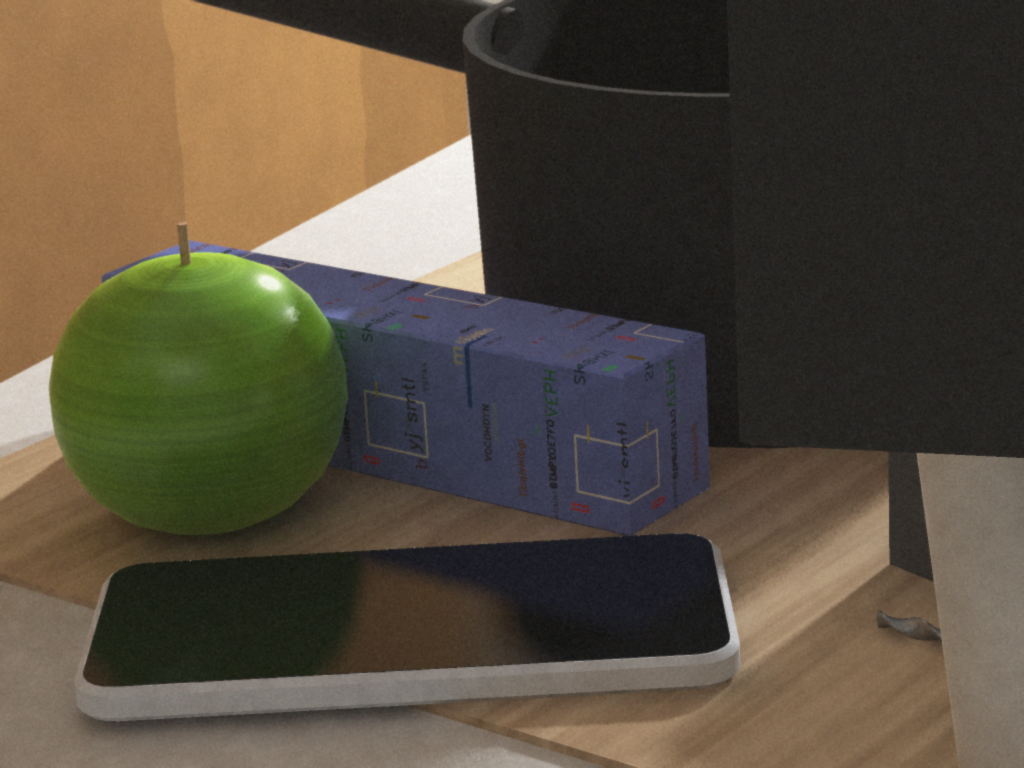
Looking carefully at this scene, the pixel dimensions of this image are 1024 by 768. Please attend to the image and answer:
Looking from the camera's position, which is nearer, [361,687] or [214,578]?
[361,687]

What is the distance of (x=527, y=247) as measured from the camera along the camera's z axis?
0.76 metres

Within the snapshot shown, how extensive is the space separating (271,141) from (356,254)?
0.38 m

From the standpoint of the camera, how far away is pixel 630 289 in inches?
28.92

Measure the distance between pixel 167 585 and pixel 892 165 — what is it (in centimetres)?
26.4

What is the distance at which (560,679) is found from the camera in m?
0.61

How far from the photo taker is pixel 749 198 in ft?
1.49

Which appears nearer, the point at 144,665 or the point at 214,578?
the point at 144,665

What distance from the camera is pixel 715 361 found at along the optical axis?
73.2 centimetres

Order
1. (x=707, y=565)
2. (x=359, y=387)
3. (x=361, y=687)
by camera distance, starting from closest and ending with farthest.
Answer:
(x=361, y=687)
(x=707, y=565)
(x=359, y=387)

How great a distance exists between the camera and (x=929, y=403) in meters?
0.46

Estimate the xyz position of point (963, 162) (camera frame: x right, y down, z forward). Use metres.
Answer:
(0.071, -0.035, 0.444)

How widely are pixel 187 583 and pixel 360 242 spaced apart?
298 mm

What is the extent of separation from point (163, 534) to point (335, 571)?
6.7 centimetres

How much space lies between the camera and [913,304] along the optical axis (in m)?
0.45

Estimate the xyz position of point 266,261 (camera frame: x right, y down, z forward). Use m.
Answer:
(-0.067, -0.034, 0.775)

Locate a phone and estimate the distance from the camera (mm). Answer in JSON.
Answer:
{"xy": [409, 627], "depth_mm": 627}

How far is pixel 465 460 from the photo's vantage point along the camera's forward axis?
712 mm
